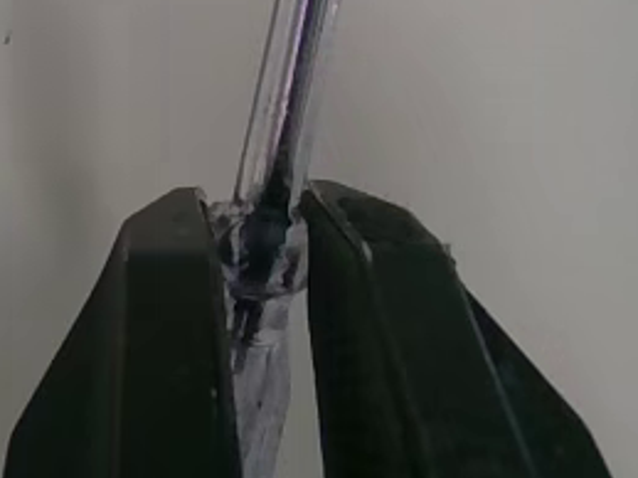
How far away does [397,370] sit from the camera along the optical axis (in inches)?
2.75

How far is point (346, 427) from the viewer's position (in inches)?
3.07

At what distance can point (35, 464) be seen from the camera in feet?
0.21

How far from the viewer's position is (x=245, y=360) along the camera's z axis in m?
0.10

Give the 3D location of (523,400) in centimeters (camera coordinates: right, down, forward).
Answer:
(1.4, 1.1, 7.2)

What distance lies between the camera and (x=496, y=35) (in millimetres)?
148

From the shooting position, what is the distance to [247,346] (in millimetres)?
100

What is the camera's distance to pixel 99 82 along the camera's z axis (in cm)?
12.9

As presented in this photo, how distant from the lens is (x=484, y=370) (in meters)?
0.07

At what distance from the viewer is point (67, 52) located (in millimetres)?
127
